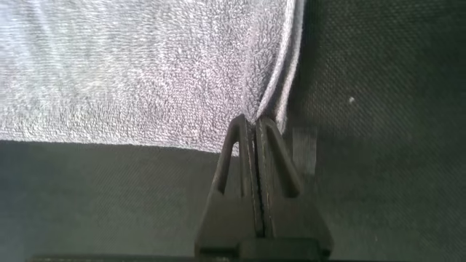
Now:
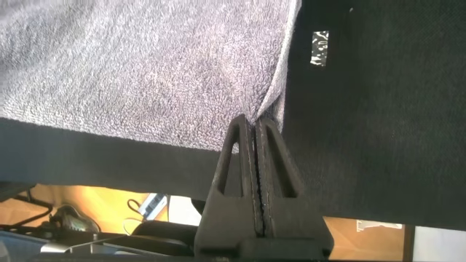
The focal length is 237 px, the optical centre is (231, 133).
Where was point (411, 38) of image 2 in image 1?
[460, 140]
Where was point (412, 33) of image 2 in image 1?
[462, 133]
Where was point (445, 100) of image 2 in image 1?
out of view
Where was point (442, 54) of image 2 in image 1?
out of view
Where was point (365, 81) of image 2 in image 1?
[381, 193]
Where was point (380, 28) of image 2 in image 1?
[409, 124]
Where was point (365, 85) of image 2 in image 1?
[382, 198]
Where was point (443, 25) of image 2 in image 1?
out of view
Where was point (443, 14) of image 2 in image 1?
out of view
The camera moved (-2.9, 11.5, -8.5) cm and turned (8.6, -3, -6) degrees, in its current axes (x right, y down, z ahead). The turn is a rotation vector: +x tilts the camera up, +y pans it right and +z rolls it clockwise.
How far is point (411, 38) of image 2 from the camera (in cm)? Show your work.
Same point in image 1: (460, 140)
Lens distortion: small
Without the rotation = (460, 140) rotated by (-8.6, 3, 6) degrees = (487, 204)
Shift in y = 204 - 38 = 166 px
Pixels from centre = 204 - 133 = 71 px
Depth = (focal length · move down - pixels from centre · move ahead) / shift = (237 · 11.5 - 71 · (-8.5)) / 166 = (2725.5 - (-603.5)) / 166 = 3329 / 166 = 20.1 cm
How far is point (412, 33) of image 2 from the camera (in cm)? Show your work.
Same point in image 1: (462, 133)
Lens distortion: small
Without the rotation = (462, 133) rotated by (-8.6, 3, 6) degrees = (489, 197)
Shift in y = 197 - 33 = 164 px
Pixels from centre = 197 - 133 = 64 px
Depth = (focal length · move down - pixels from centre · move ahead) / shift = (237 · 11.5 - 64 · (-8.5)) / 164 = (2725.5 - (-544)) / 164 = 3269.5 / 164 = 19.9 cm
